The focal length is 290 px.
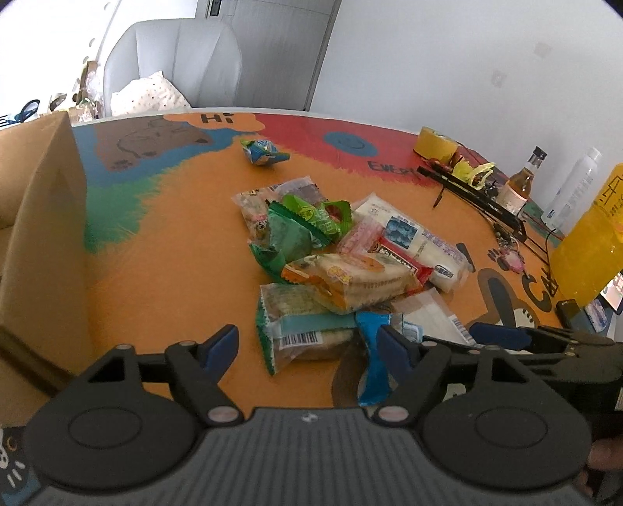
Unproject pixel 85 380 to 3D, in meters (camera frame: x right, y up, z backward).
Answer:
(-0.068, -0.036, -0.063)

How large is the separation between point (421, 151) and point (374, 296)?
1.408ft

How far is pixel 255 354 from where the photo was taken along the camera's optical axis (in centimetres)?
17.5

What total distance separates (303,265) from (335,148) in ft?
0.982

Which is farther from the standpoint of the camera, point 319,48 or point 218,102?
point 319,48

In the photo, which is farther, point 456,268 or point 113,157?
point 113,157

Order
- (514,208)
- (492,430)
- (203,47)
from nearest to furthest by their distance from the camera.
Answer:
1. (492,430)
2. (514,208)
3. (203,47)

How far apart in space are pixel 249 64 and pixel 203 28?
96.0 centimetres

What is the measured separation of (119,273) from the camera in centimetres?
18.6

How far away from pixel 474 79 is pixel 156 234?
3.394 feet

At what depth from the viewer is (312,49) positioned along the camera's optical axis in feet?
5.125

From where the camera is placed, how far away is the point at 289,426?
0.183 ft

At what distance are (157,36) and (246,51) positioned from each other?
99.9 cm

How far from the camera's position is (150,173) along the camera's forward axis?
0.905ft

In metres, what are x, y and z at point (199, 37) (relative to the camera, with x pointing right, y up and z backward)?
(-0.368, 0.751, -0.709)

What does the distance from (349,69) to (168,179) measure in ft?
5.090

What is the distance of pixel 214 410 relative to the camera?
0.198 ft

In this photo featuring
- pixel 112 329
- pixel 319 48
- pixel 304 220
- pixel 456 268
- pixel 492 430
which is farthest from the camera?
pixel 319 48

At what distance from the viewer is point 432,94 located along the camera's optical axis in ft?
2.985

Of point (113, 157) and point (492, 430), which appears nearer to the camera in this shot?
point (492, 430)

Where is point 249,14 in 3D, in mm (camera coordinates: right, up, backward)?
(-362, 1496, -1261)

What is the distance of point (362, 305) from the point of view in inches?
7.05

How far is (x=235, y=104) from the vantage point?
0.836 m
